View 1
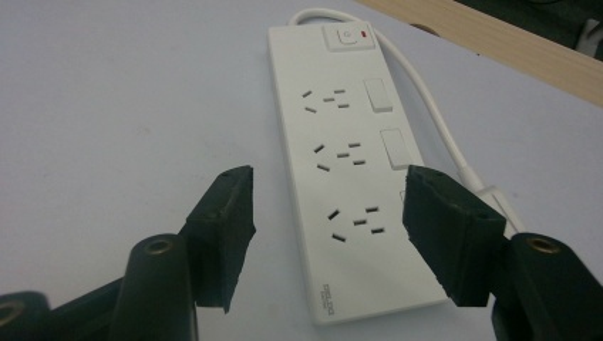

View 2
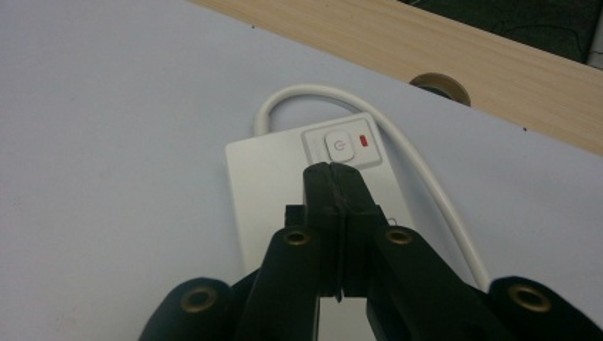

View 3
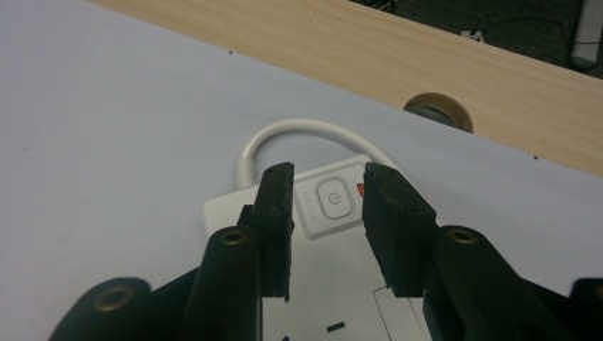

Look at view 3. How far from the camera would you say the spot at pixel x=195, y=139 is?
around 7.2 inches

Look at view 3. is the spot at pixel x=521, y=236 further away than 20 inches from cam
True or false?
false

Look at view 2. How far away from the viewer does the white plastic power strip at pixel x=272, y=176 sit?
around 6.2 inches

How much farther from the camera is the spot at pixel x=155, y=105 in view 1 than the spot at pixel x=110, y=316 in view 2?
2.9 inches

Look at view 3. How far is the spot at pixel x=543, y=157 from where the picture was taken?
around 7.8 inches

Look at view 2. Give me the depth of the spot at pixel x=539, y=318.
around 2.1 inches

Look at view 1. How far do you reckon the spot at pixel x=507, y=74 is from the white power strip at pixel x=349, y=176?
around 7.3 inches

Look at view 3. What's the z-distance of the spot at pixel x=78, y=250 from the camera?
around 6.3 inches

